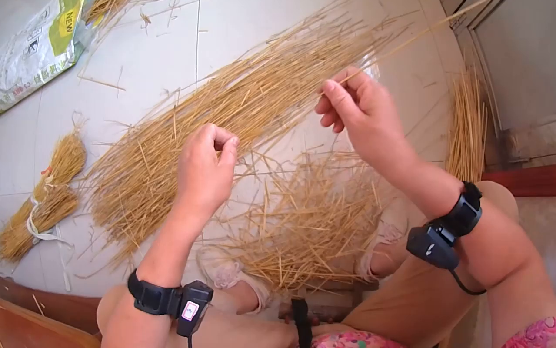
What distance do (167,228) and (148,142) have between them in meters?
0.532

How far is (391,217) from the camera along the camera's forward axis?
663 millimetres

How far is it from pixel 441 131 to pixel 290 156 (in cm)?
47.4

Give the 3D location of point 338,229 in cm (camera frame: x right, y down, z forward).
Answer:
(15.9, 14.2, 67.3)

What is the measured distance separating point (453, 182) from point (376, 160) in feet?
0.298

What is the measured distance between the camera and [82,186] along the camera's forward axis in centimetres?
73.4

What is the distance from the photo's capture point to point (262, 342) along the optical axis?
39.6 cm

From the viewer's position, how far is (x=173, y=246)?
0.268 m

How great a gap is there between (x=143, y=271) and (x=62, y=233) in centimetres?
79.4

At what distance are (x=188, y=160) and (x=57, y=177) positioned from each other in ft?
2.476

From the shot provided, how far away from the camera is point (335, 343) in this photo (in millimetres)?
346

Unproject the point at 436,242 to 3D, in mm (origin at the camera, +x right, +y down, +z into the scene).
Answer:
(170, 71, 242)

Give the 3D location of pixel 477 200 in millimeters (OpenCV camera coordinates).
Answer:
(211, 26, 224)

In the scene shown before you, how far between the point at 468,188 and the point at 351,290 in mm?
536

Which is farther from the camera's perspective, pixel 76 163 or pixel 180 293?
pixel 76 163

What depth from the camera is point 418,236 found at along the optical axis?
0.820ft

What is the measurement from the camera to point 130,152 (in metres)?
0.720

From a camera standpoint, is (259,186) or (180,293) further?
(259,186)

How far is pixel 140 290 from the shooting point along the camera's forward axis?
0.250 meters

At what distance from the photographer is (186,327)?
265 millimetres
